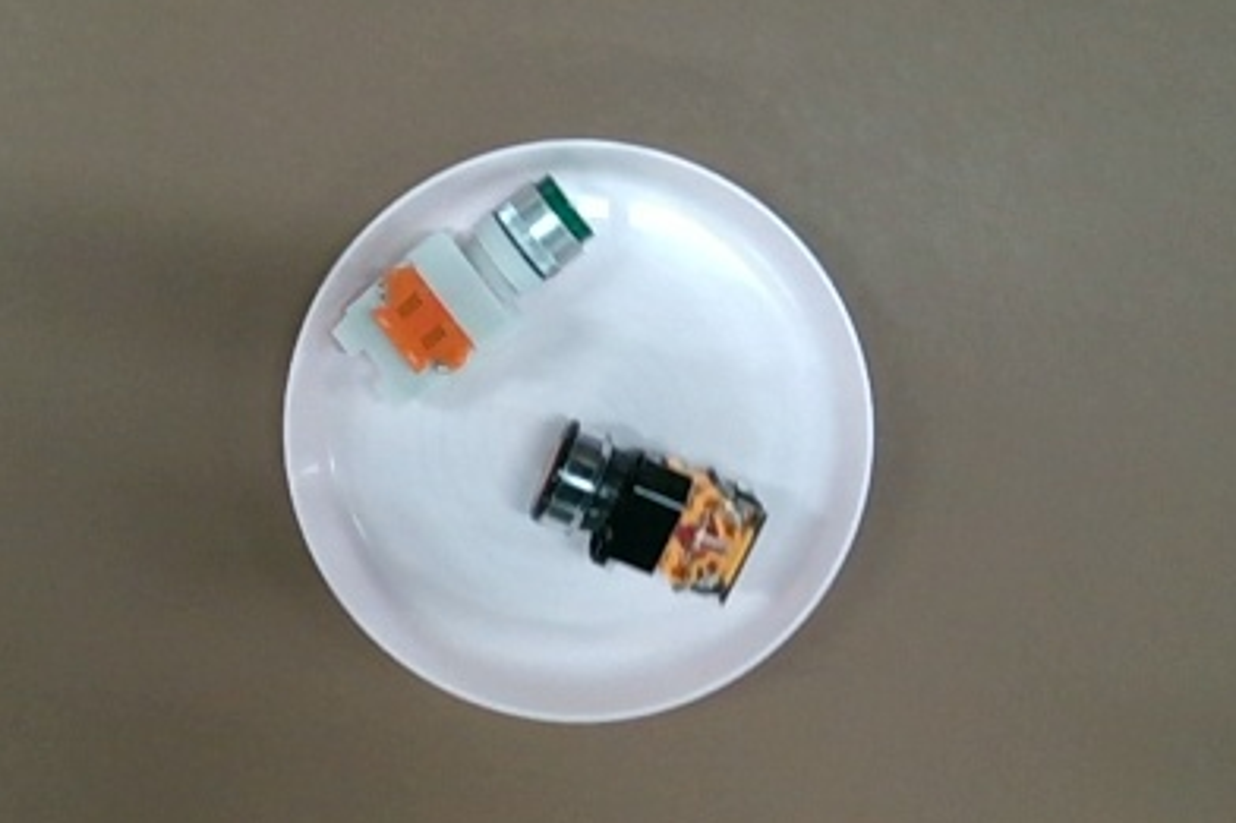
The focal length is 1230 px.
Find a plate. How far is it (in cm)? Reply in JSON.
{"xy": [698, 338], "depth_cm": 38.5}
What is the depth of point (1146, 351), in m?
0.375
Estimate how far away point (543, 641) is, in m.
0.411
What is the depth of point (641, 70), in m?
0.374
